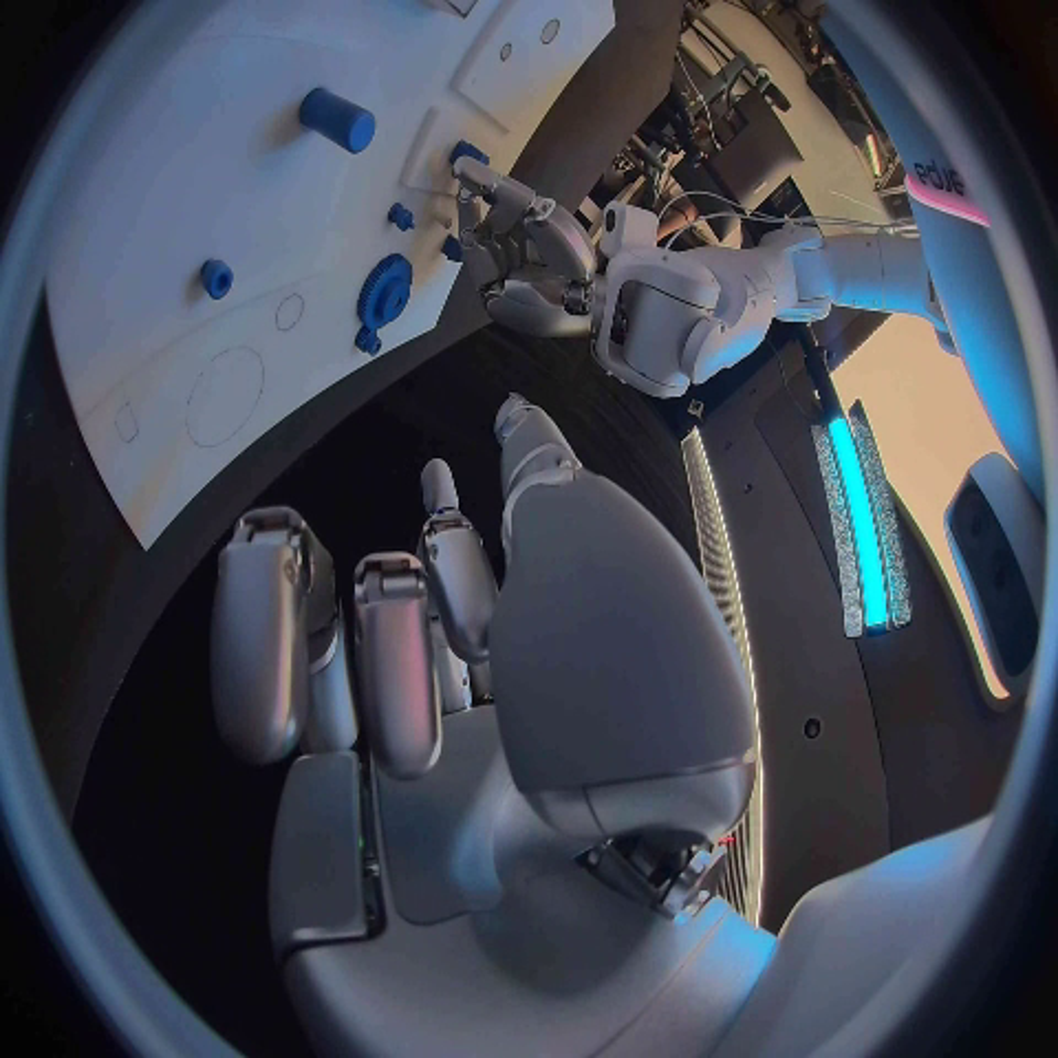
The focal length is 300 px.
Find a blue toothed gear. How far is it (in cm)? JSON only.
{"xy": [386, 287], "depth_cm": 20.8}
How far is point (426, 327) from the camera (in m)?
0.359
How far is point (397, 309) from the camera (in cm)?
23.3
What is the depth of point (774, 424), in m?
1.627
